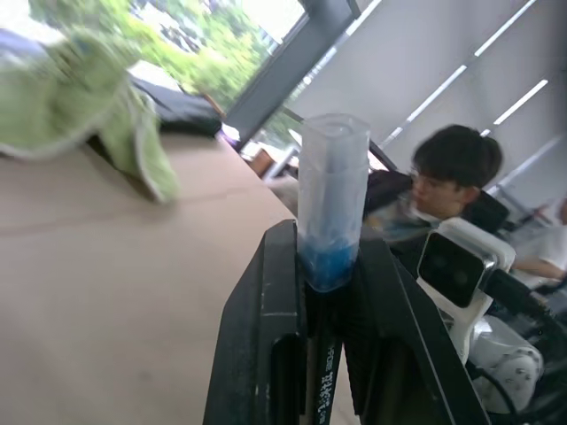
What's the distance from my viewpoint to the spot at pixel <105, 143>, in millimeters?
Somewhere near 418 millimeters.

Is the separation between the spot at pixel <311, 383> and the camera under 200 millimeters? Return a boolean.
true

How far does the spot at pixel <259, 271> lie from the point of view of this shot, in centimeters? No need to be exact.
Its depth is about 7 centimeters.

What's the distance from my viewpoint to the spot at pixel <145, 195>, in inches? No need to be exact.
The depth is 17 inches.

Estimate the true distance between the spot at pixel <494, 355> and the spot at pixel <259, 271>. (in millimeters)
About 291 millimeters, straight-line.

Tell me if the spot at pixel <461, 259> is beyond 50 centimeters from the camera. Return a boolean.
false

